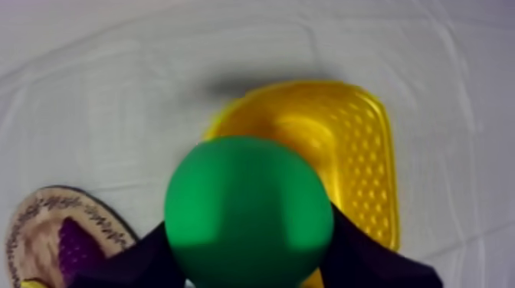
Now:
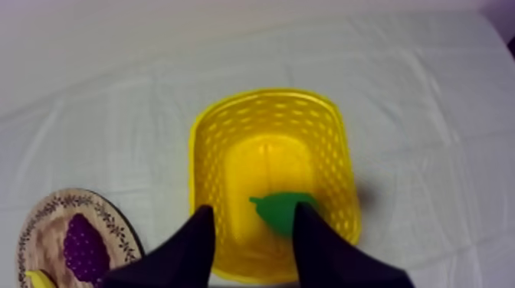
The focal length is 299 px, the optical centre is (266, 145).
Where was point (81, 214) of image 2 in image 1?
[70, 217]
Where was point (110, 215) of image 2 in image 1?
[105, 219]
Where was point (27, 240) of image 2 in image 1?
[14, 248]
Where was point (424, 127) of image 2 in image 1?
[452, 112]
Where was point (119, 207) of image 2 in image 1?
[115, 209]
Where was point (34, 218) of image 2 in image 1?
[17, 223]
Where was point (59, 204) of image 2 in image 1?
[42, 206]
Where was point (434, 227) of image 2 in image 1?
[451, 219]
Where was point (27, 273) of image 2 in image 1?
[22, 283]
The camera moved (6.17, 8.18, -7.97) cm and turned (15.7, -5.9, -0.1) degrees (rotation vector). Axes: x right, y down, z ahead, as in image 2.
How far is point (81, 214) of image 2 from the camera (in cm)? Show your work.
Match in image 1: (70, 217)
Lens distortion: too large to triangulate
Depth ≈ 40.8 cm
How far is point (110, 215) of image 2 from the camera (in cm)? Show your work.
Match in image 1: (105, 219)
Lens distortion: too large to triangulate
Depth ≈ 40.4 cm
